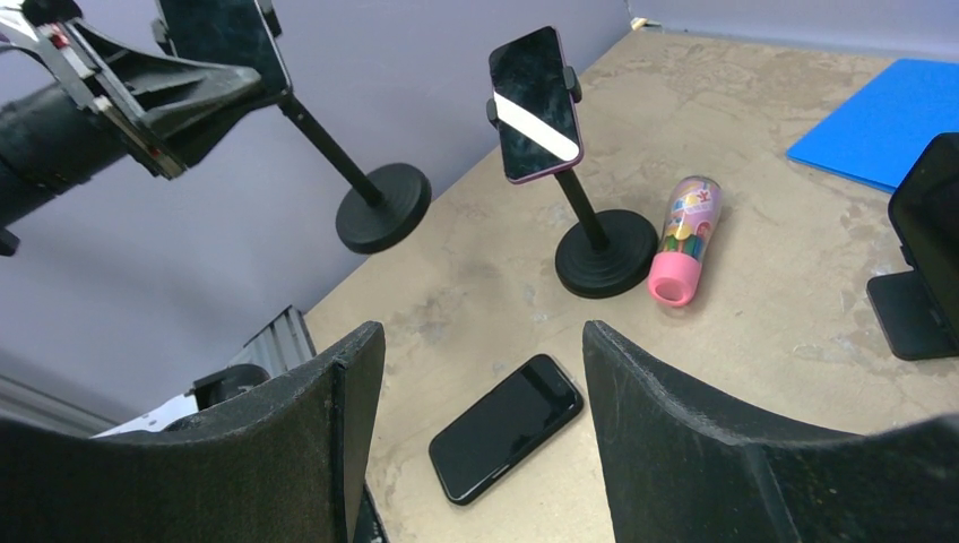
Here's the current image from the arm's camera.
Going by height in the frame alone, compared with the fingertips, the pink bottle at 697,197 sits higher.
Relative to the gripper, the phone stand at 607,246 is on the right.
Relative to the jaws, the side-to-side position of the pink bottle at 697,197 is 198 millimeters right.
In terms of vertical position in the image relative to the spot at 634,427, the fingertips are further up.
